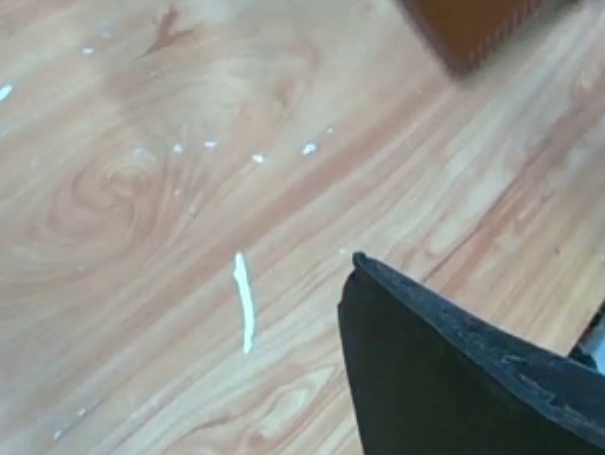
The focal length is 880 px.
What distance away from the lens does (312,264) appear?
32.8cm

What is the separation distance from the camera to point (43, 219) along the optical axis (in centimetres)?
26.0

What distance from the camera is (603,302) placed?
17.35 inches

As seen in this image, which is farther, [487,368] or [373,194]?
[373,194]

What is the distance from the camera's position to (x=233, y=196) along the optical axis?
0.31 meters

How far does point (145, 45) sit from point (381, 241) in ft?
0.39

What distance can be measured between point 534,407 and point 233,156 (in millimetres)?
231

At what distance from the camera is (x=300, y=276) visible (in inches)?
12.70

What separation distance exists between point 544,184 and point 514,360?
0.34 m

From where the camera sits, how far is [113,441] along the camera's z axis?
25.7cm

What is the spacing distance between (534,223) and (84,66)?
224 mm

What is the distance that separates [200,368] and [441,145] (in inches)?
6.41

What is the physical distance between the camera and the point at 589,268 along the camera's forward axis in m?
0.44

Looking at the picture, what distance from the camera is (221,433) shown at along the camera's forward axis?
0.28 meters

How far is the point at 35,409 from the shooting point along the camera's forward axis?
24.3 centimetres

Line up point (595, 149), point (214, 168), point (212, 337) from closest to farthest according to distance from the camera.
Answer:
point (212, 337) → point (214, 168) → point (595, 149)

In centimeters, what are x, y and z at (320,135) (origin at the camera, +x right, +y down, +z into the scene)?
(0.5, -3.6, 34.9)

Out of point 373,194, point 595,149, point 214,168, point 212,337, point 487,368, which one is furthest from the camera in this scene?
point 595,149

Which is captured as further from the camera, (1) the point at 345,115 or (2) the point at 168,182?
(1) the point at 345,115

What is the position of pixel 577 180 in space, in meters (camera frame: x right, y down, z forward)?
(0.125, -0.023, 0.454)

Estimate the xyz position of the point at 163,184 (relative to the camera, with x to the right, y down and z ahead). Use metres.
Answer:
(-0.047, -0.014, 0.293)

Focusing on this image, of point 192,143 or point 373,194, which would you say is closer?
point 192,143

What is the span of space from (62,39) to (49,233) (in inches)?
2.68
